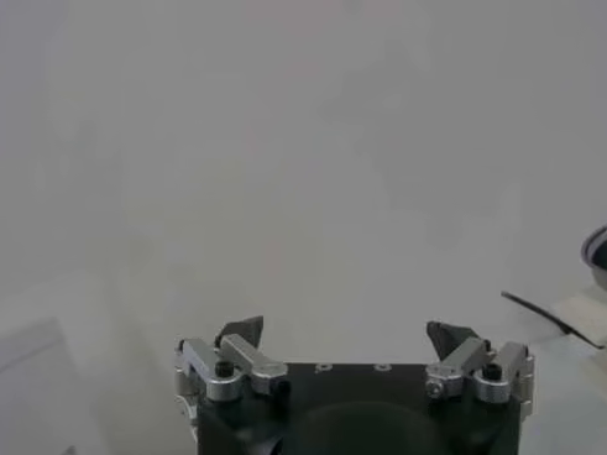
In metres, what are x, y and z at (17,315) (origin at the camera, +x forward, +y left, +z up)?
(0.810, 0.553, -0.171)

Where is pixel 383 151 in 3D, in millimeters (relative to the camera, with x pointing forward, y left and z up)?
(643, -128, 121)

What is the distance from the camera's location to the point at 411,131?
24.86 inches

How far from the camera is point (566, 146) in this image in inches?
23.60

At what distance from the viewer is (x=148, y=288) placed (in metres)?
0.750

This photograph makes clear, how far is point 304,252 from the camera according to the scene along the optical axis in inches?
27.14

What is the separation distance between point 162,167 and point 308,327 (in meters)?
0.372

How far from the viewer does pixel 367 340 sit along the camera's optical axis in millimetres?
694

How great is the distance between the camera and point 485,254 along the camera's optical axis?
0.641m

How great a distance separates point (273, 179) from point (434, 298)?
1.088 feet

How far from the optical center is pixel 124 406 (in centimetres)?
80.3

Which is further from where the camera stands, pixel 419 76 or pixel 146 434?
pixel 146 434

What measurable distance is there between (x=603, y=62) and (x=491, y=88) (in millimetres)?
164

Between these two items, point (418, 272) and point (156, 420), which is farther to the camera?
point (156, 420)

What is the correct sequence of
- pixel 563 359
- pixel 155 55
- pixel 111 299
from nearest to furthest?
pixel 563 359, pixel 155 55, pixel 111 299

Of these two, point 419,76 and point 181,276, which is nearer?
point 419,76

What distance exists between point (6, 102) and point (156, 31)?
0.308 m

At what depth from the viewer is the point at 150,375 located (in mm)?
780

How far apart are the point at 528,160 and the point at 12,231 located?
0.914m

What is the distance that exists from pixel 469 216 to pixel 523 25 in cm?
29.5

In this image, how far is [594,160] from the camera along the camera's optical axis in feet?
1.958

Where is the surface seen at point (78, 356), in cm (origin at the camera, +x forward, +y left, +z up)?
(80.2, 43.4, -24.9)

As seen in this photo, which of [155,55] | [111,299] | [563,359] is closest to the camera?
[563,359]
